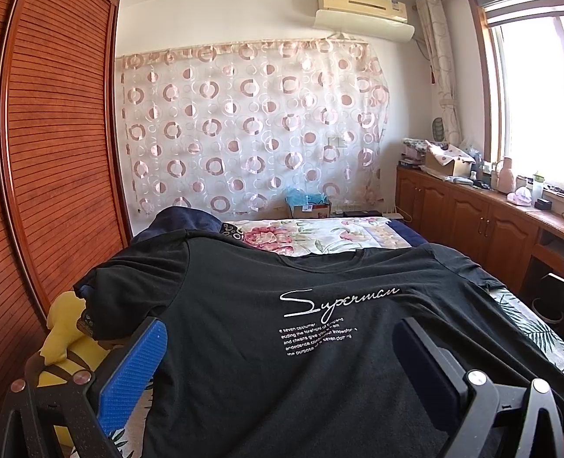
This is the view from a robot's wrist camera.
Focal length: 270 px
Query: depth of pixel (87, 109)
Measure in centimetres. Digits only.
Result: 85.8
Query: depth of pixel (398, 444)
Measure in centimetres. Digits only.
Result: 17.4
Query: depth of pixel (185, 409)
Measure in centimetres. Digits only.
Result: 21.7
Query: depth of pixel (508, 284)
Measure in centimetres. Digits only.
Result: 107.3
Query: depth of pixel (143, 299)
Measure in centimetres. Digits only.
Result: 27.7
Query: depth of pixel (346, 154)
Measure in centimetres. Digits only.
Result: 211.6
